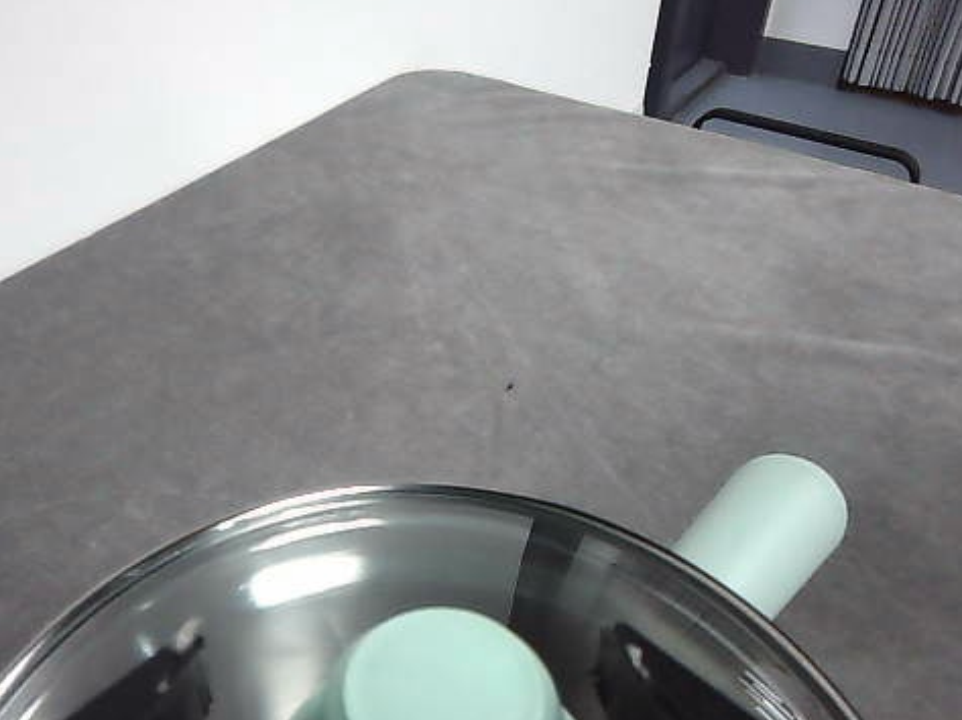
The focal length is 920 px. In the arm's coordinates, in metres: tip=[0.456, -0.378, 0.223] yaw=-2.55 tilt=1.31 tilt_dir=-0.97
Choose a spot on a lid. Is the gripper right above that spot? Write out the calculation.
Lid: pixel (350, 619)
Spot straight below the gripper: (411, 658)
Error right in the picture ~ -0.015 m
Error up in the picture ~ 0.058 m
Picture right, in the arm's axes = (cos(yaw), sin(yaw)) = (cos(-2.55), sin(-2.55)) = (-0.830, -0.558)
Picture up, in the arm's axes = (-sin(yaw), cos(yaw)) = (0.558, -0.830)
Move = error right * picture right + error up * picture up = -0.015 * (-0.830, -0.558) + 0.058 * (0.558, -0.830) = (0.045, -0.040) m
New position = tip + move = (0.456, -0.378) + (0.045, -0.040) = (0.501, -0.418) m
Length of the move = sqrt(0.045**2 + (-0.040)**2) = 0.060 m
Lined up (within 0.02 m)? 0.060 >= 0.02, so no
